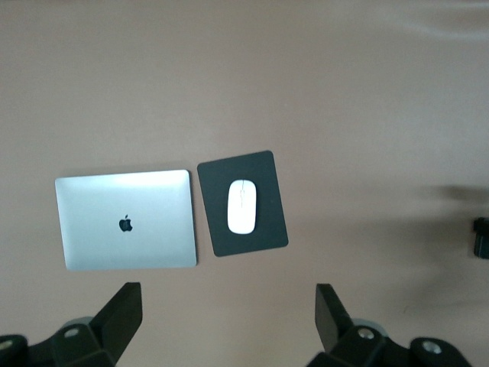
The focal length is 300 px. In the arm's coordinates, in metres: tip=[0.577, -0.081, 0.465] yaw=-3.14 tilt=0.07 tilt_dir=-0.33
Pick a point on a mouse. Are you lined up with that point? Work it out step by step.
Mouse: pixel (242, 207)
Spot straight below the gripper: (258, 201)
Offset right in the picture ≈ -0.031 m
Offset up in the picture ≈ -0.009 m
Picture right, in the arm's axes = (cos(yaw), sin(yaw)) = (cos(-3.14), sin(-3.14)) = (-1.000, -0.002)
Picture up, in the arm's axes = (-sin(yaw), cos(yaw)) = (0.002, -1.000)
Move = offset right * picture right + offset up * picture up = -0.031 * (-1.000, -0.002) + (-0.009) * (0.002, -1.000) = (0.031, 0.009) m
New position = tip + move = (0.577, -0.081) + (0.031, 0.009) = (0.608, -0.072) m
Distance to move = sqrt(0.031^2 + 0.009^2) = 0.032 m
Lined up (within 0.02 m)? 0.032 >= 0.02, so no
